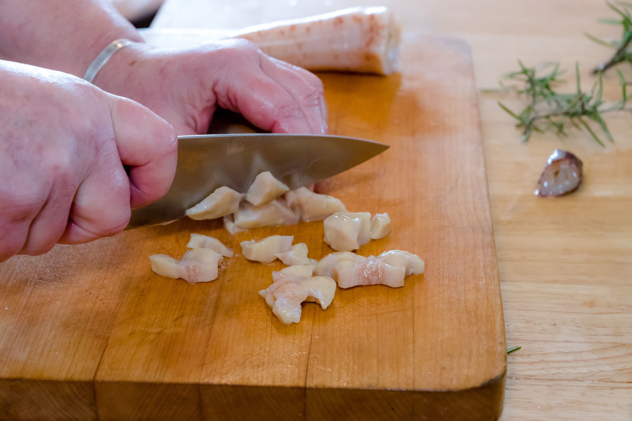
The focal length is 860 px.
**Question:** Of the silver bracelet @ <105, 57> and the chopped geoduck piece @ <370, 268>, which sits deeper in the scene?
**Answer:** The silver bracelet.

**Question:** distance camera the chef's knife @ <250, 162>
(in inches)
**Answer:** About 22.6 inches.

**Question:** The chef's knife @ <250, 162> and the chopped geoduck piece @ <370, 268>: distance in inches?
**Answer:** About 4.4 inches.

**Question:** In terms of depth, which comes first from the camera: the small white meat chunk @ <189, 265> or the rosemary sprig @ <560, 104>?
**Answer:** The small white meat chunk.

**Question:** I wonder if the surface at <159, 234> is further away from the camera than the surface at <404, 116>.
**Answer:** No.

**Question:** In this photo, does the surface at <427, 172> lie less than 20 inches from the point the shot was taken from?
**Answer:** No.

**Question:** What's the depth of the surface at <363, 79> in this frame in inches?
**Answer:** About 28.8 inches.

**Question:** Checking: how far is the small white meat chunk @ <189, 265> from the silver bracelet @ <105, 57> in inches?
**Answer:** About 7.3 inches.

